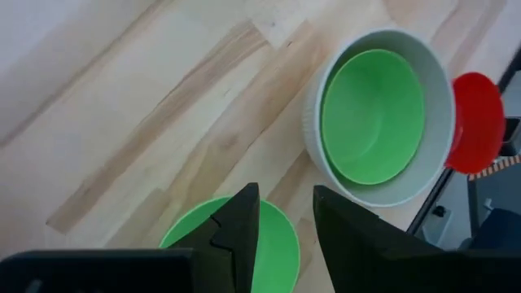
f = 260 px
How far left or right of the fingertips is the white bowl at x=387, y=194? (Unit: cm) Leave out the unit. Positive means right.
10.1
How far left or right of the fingertips is the small round red plastic bowl at x=480, y=114? (Unit: cm) Leave out the unit. Use signs: + is right.
26.9
How far left or right of the fingertips is the green bowl at x=373, y=108? (Unit: cm) Leave out the unit. Count right as positive.
10.8
